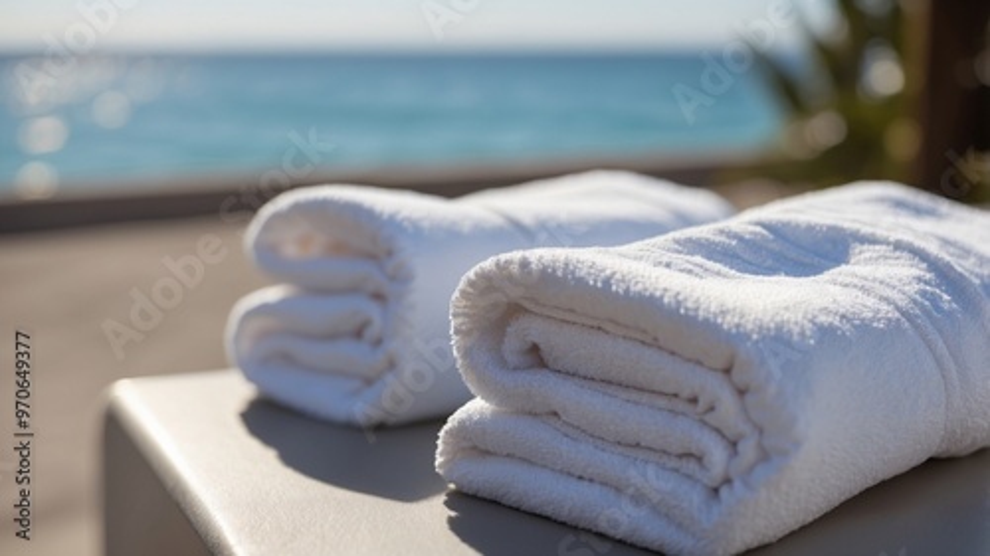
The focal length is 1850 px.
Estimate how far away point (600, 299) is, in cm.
92.3
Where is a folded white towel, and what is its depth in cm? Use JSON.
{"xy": [410, 281], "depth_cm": 108.9}
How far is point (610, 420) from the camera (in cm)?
93.4
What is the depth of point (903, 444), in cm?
95.8
